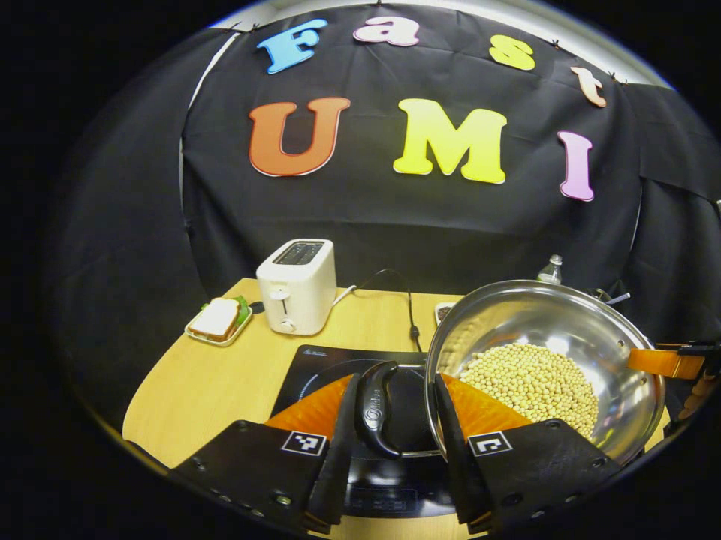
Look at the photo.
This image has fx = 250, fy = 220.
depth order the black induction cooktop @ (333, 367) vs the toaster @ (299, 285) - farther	The toaster.
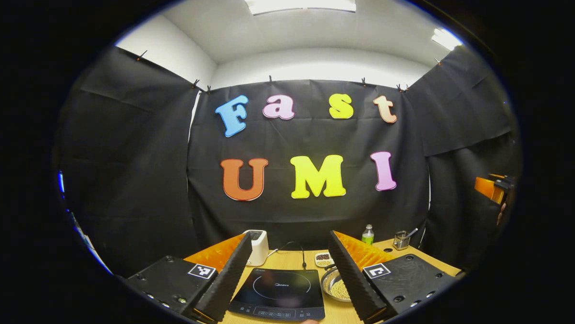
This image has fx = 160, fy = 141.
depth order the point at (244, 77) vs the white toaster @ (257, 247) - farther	The point at (244, 77).
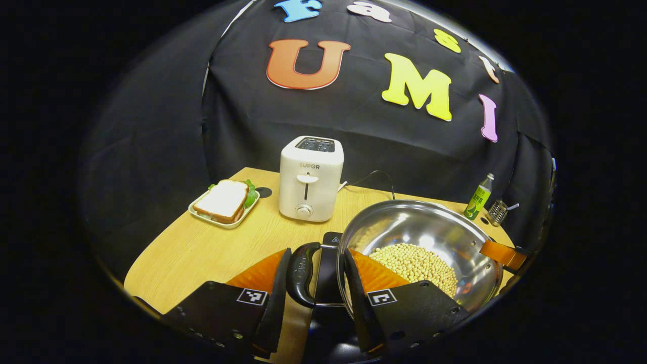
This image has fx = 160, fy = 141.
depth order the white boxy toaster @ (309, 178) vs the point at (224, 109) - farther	The point at (224, 109).
